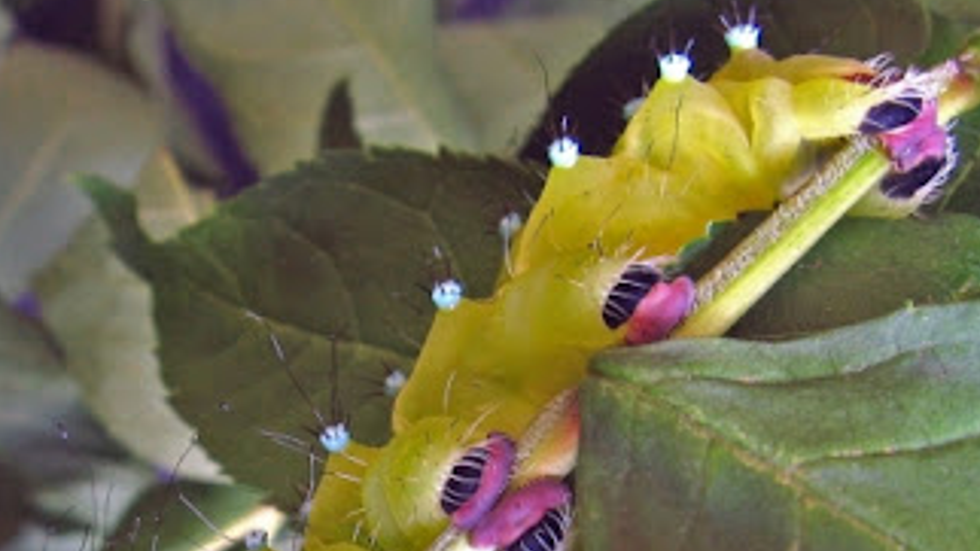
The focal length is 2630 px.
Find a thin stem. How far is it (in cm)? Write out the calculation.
Pixel: (783, 238)
Endpoints: (677, 336), (878, 150)
Apparent size = √((878 − 677)² + (336 − 150)²) = 274 px
Actual size ≈ 1.5 cm
Depth = focal length × actual size / apparent size = 2630 × 1.5 / 274 = 14.4 cm
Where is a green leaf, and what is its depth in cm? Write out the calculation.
Pixel: (311, 296)
Endpoints: (171, 397), (503, 162)
Apparent size = √((503 − 171)² + (397 − 162)²) = 407 px
Actual size ≈ 2.8 cm
Depth = focal length × actual size / apparent size = 2630 × 2.8 / 407 = 18.1 cm
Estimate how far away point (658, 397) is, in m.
0.139
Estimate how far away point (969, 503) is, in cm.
13.4
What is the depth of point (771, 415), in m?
0.138
